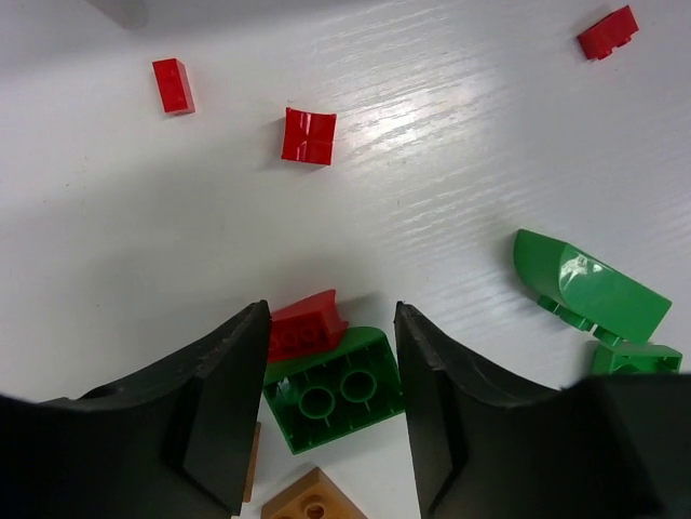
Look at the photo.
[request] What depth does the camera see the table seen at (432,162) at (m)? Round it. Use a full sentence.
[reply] The table seen at (432,162) has a depth from the camera of 0.16 m.
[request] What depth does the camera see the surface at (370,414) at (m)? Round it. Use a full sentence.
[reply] The surface at (370,414) has a depth from the camera of 0.15 m.
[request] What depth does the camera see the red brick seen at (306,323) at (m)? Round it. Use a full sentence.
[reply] The red brick seen at (306,323) has a depth from the camera of 0.14 m.
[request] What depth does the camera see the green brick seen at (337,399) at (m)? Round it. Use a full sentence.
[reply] The green brick seen at (337,399) has a depth from the camera of 0.15 m.
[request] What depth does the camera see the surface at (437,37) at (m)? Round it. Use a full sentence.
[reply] The surface at (437,37) has a depth from the camera of 0.15 m.
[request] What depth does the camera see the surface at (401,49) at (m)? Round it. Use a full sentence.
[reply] The surface at (401,49) has a depth from the camera of 0.15 m.
